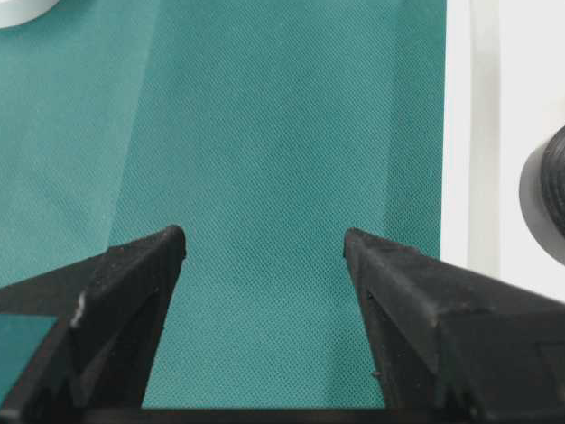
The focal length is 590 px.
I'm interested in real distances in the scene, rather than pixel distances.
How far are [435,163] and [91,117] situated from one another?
0.518 feet

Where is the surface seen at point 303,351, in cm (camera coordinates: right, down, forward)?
(0.9, 5.8, 24.5)

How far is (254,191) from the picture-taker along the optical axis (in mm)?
261

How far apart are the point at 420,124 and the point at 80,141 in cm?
15.5

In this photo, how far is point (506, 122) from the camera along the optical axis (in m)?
0.28

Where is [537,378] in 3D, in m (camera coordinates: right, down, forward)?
(0.034, 0.022, 0.078)

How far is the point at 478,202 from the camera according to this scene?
0.27 metres

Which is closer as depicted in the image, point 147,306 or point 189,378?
point 147,306

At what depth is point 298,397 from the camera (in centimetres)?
24.0

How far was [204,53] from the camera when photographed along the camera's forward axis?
0.28 meters

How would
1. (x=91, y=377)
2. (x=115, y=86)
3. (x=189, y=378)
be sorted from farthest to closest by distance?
(x=115, y=86)
(x=189, y=378)
(x=91, y=377)

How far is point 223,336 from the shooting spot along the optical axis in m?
0.24

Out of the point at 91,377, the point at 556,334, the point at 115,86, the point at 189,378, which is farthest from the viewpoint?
the point at 115,86

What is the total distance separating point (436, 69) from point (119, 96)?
15.0 cm

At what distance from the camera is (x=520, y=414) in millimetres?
78

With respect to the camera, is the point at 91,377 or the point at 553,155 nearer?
the point at 91,377

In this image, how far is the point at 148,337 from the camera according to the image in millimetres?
126

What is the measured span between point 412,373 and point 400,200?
15.5 cm

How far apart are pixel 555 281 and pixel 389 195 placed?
3.27 inches

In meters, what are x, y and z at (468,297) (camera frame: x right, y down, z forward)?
(0.031, 0.014, 0.097)

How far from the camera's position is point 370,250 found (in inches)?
5.17

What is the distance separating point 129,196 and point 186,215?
0.086ft

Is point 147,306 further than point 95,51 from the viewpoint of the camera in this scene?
No
